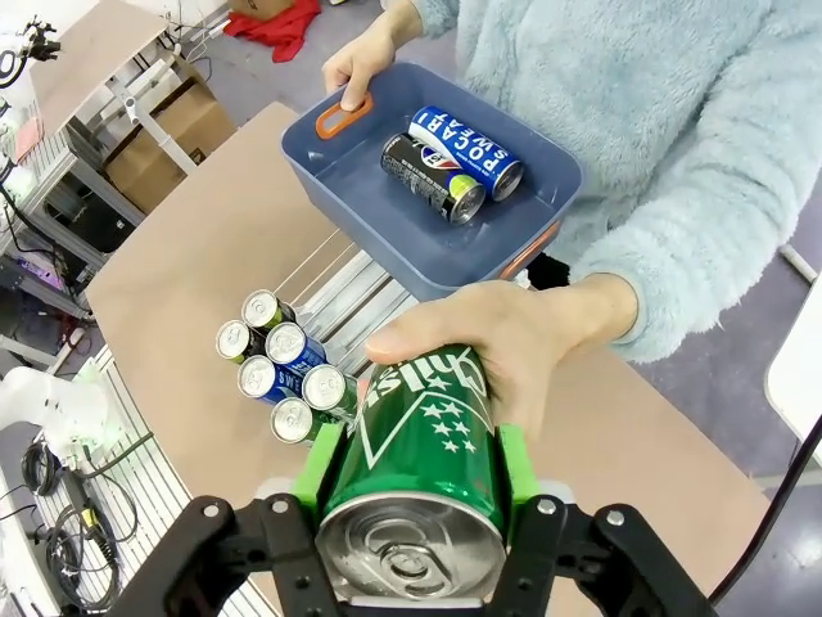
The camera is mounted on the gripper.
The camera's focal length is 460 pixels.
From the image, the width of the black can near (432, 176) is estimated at 50 mm.
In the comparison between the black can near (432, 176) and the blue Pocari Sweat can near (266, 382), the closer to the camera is the black can.
